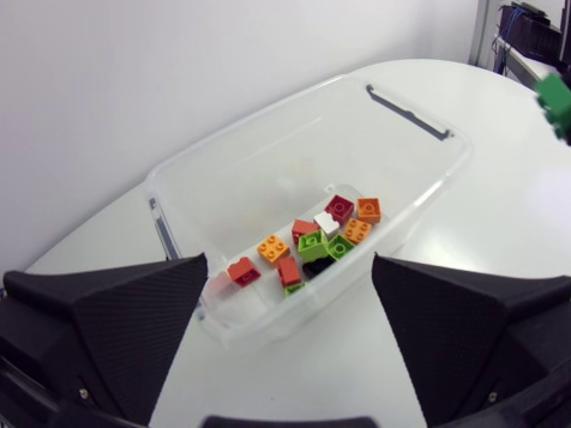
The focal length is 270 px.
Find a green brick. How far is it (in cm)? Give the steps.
Pixel: (312, 242)
Edges: (297, 251), (327, 241)
Apparent span = sqrt((327 - 297)^2 + (251 - 241)^2) = 32 px
Physical span: about 3.8 cm
Depth = focal length * physical span / apparent span = 270 * 3.8 / 32 = 32.1 cm
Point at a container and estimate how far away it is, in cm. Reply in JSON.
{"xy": [343, 140], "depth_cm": 37.0}
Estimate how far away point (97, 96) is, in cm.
36.3
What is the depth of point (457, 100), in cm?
56.2
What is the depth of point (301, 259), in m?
0.36
